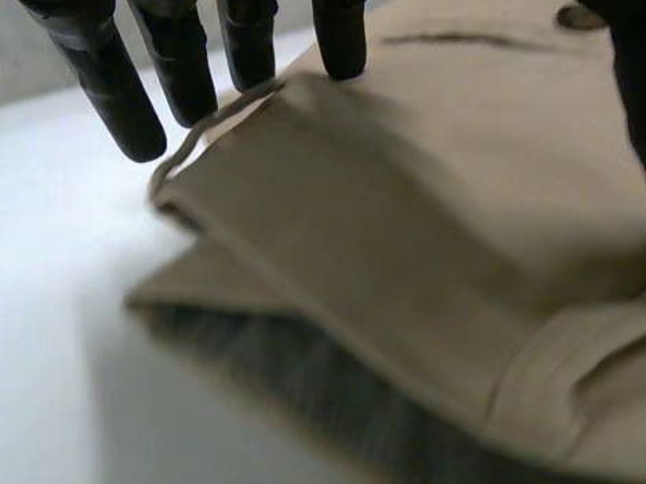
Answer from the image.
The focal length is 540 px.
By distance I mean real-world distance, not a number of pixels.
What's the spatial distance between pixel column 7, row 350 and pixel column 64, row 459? 70 millimetres
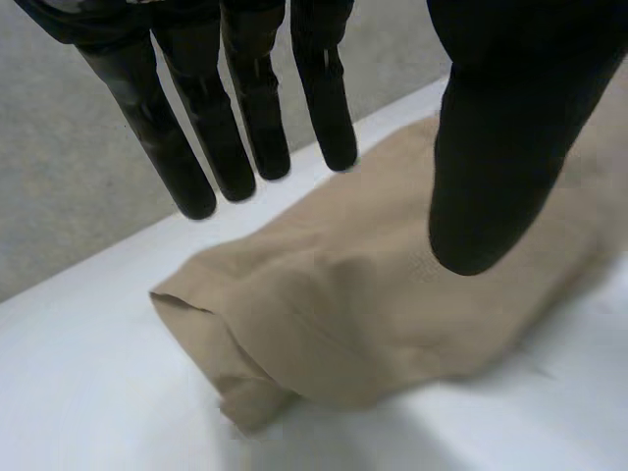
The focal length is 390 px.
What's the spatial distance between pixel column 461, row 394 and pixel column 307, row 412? 87 millimetres
